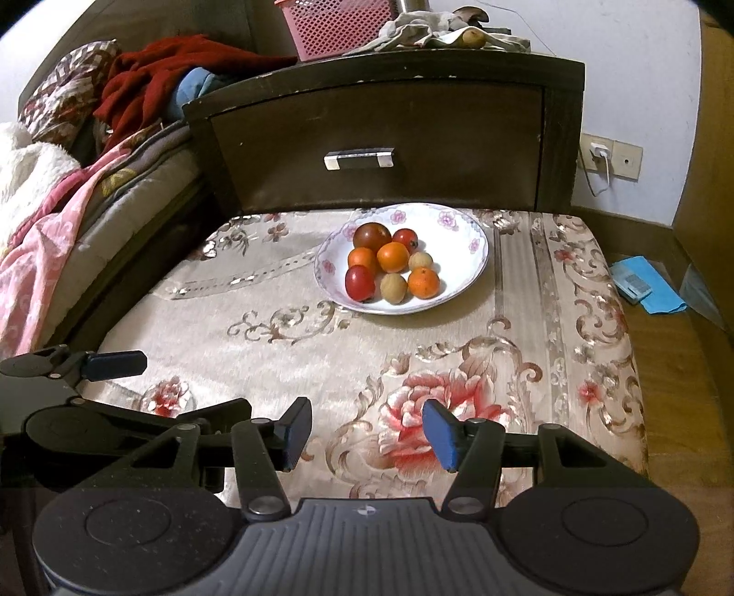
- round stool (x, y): not found
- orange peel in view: no
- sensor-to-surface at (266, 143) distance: 41 centimeters
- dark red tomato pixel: (371, 235)
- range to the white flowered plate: 35 centimeters
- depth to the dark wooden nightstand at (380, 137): 37 centimeters
